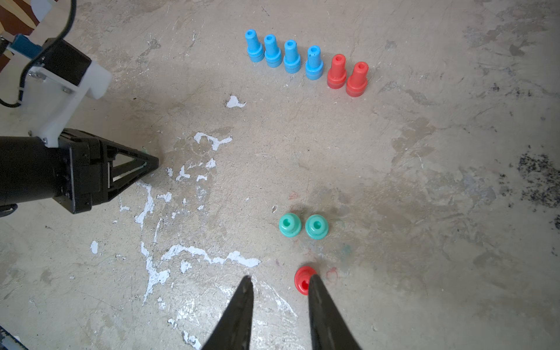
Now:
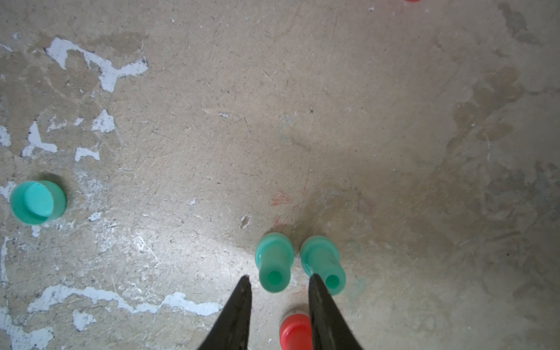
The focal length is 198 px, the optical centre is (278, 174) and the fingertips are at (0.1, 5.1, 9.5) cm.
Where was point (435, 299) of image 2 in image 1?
[406, 263]
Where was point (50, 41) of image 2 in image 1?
[195, 134]
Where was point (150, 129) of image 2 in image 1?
[230, 165]
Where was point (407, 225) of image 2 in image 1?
[374, 209]
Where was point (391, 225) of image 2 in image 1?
[363, 209]
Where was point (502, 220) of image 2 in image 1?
[445, 205]
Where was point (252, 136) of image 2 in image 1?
[278, 164]
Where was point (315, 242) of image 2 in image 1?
[314, 219]
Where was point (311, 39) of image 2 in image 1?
[306, 119]
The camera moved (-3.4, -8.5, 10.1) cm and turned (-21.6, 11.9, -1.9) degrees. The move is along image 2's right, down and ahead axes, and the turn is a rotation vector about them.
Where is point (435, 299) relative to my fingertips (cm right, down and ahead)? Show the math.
In image 1: (406, 263)
Lens distortion: small
With the camera's turn undone = (406, 263) rotated by (21.6, -11.9, 1.9) degrees = (345, 181)
Parallax in y = 181 - 299 = -118 px
Pixels from centre = 181 - 174 = 7 px
Depth = (focal length * move down - pixels from centre * move ahead) / parallax = (198 * (-8.5) - 7 * 10.1) / (-118) = (-1683 - 70.7) / (-118) = -1753.7 / (-118) = 14.9 cm
Right of the camera: about 11.8 cm
Down from the camera: about 8.9 cm
Offset = (right, down, depth) - fingertips = (11.8, 8.9, 14.9) - (0.1, 5.1, 9.5) = (11.7, 3.8, 5.4) cm
If I closed now, would that point be between the fingertips? no
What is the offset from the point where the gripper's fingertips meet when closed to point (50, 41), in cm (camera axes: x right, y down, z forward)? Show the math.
In image 1: (195, 134)
Lens distortion: small
With the camera's turn undone = (195, 134) rotated by (21.6, -11.9, 1.9) degrees = (122, 28)
Parallax in x = 122 - 50 = 72 px
Pixels from centre = 122 - 278 = -156 px
Depth = (focal length * move right - pixels from centre * move ahead) / parallax = (198 * (-3.4) - (-156) * 10.1) / 72 = (-673.2 - (-1575.6)) / 72 = 902.4 / 72 = 12.5 cm
Right of the camera: about -14.5 cm
Down from the camera: about -7.8 cm
Offset = (right, down, depth) - fingertips = (-14.5, -7.8, 12.5) - (0.1, 5.1, 9.5) = (-14.6, -12.9, 3.0) cm
If I closed now, would that point be between the fingertips? no
